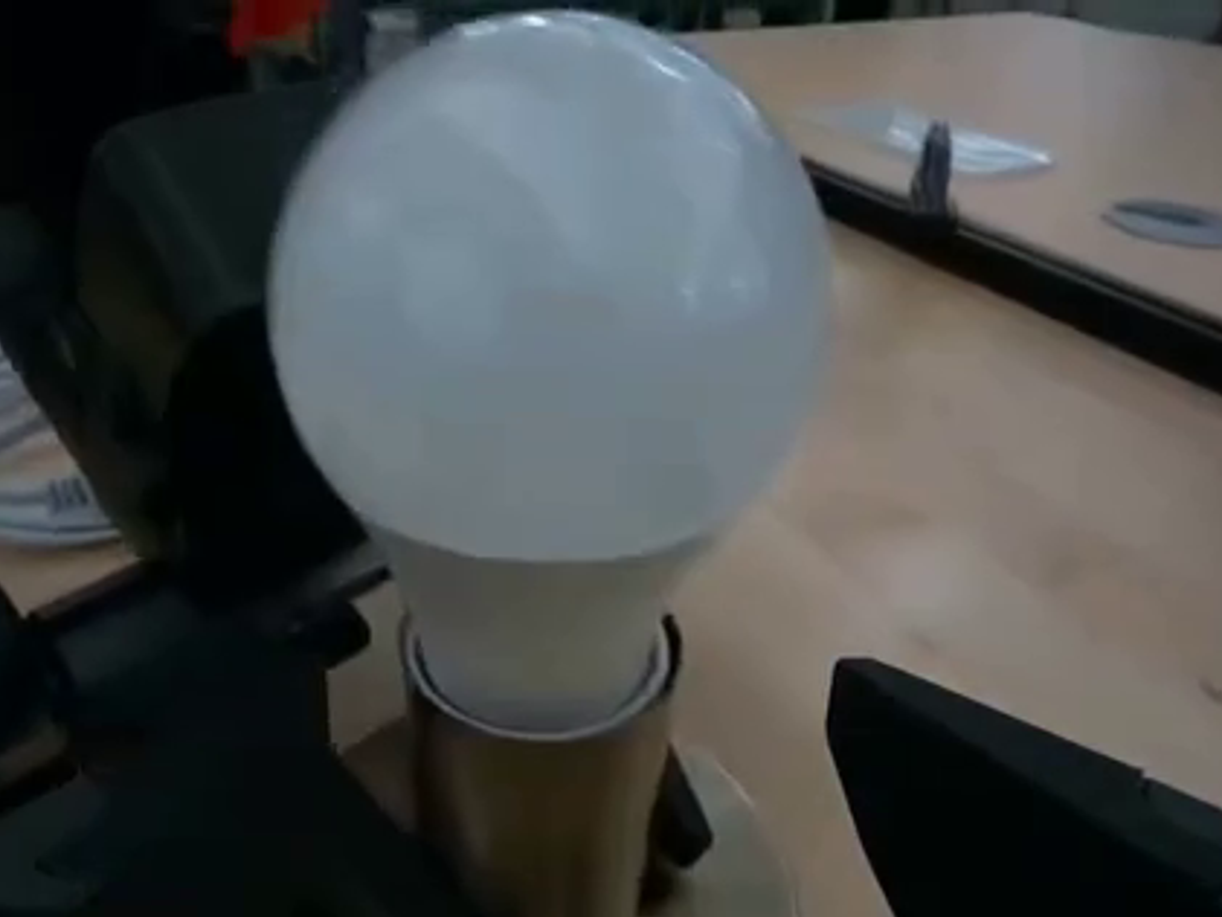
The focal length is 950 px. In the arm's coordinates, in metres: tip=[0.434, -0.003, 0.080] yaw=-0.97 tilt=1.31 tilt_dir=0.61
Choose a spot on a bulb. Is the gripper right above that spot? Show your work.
Bulb: at (550, 259)
Where the gripper would land: (571, 689)
Offset right in the image ~ -0.003 m
Offset up in the image ~ 0.006 m
Image right, in the arm's axes = (cos(yaw), sin(yaw)) = (cos(-0.97), sin(-0.97)) = (0.565, -0.825)
Image up, in the arm's axes = (-sin(yaw), cos(yaw)) = (0.825, 0.565)
Move = offset right * image right + offset up * image up = -0.003 * (0.565, -0.825) + 0.006 * (0.825, 0.565) = (0.003, 0.006) m
New position = tip + move = (0.434, -0.003) + (0.003, 0.006) = (0.437, 0.003) m
Length of the move = sqrt(0.003**2 + 0.006**2) = 0.007 m
Lined up (within 0.02 m)? 0.007 < 0.02, so yes
